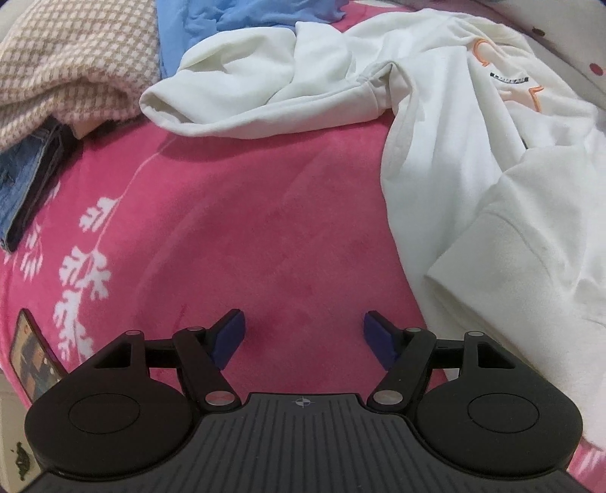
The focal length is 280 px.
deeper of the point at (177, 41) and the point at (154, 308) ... the point at (177, 41)
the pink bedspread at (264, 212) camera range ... 184mm
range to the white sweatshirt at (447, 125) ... 193mm
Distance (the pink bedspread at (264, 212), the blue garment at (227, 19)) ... 260mm
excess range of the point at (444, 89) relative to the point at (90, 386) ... 152mm
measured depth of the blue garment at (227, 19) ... 237mm
